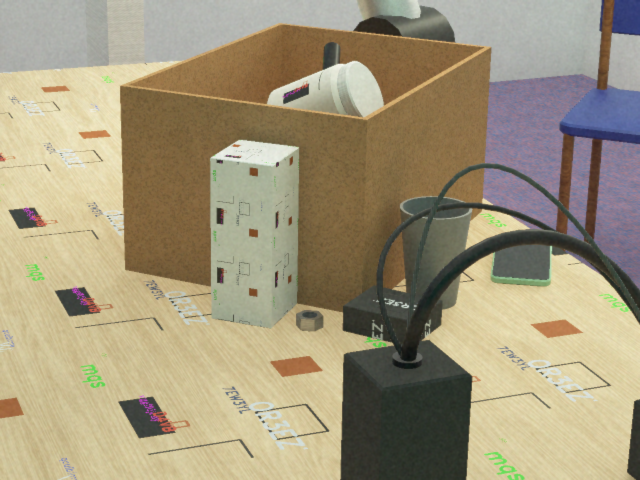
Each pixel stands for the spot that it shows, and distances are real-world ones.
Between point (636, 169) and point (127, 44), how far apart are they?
176.9cm

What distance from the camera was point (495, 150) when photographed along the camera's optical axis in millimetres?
5021

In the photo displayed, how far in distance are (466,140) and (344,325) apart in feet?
1.262

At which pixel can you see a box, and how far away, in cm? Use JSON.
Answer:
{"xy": [254, 232], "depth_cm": 153.4}

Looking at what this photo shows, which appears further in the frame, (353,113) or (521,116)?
(521,116)

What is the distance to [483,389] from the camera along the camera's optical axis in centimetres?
143.4

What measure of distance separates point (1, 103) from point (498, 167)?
1474 mm

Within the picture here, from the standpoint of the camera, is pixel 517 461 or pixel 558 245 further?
pixel 517 461

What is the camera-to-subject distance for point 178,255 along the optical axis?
5.512 ft

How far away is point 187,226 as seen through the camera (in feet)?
5.455

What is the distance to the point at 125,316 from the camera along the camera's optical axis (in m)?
1.588

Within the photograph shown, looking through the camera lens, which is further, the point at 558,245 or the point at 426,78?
the point at 426,78

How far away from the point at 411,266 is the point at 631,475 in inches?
16.38

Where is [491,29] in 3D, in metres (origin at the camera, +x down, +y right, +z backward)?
(-0.837, 0.682, -5.867)

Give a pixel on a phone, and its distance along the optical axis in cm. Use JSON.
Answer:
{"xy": [522, 265], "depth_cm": 173.3}

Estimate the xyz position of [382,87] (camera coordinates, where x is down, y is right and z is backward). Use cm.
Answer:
(-20.1, 8.2, -194.3)

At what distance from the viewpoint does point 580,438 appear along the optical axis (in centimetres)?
134.1

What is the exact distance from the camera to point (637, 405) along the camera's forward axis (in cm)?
125.1

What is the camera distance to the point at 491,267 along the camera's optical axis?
173.0 cm
